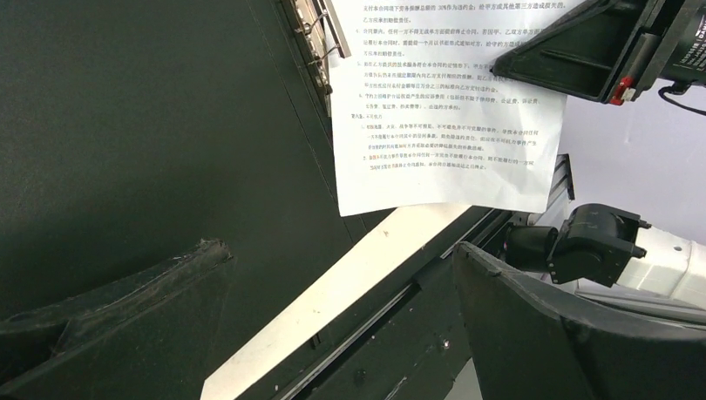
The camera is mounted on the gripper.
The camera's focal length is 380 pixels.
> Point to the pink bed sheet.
not in this picture
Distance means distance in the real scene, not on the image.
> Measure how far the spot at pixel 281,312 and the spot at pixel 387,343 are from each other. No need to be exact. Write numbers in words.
one hundred twenty-nine millimetres
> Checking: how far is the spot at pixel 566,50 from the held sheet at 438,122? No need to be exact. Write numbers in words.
one hundred seven millimetres
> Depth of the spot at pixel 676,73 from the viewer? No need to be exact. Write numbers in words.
two hundred sixty-nine millimetres
